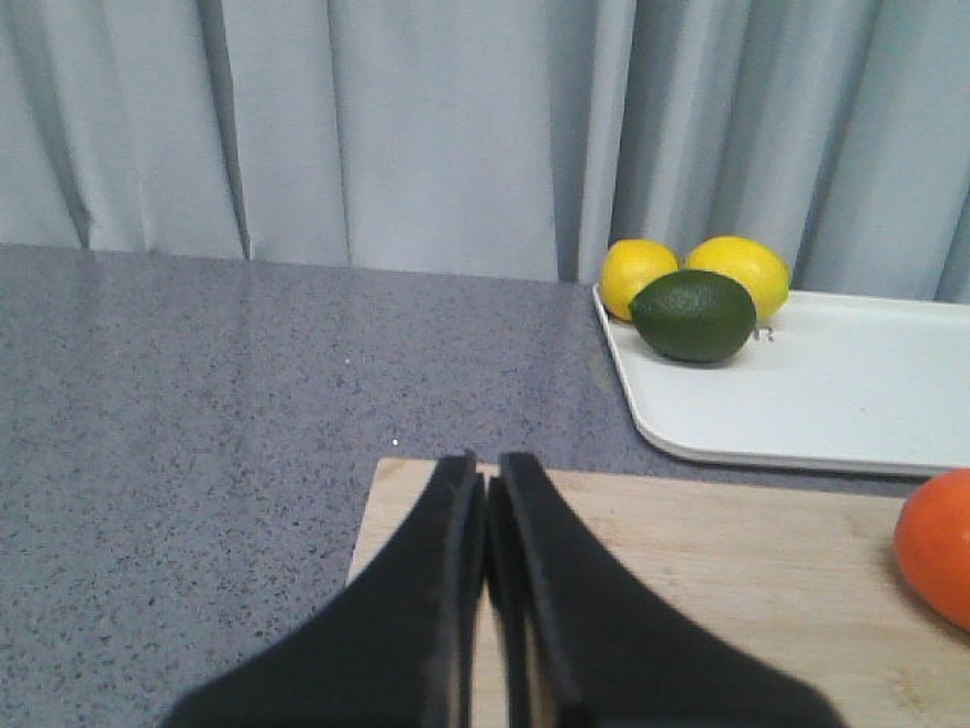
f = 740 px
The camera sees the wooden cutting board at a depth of 33.0cm.
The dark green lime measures 8.3cm across.
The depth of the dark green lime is 50.9cm.
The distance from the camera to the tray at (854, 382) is 53.2cm.
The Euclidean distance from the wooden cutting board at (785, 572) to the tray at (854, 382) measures 24.9cm.
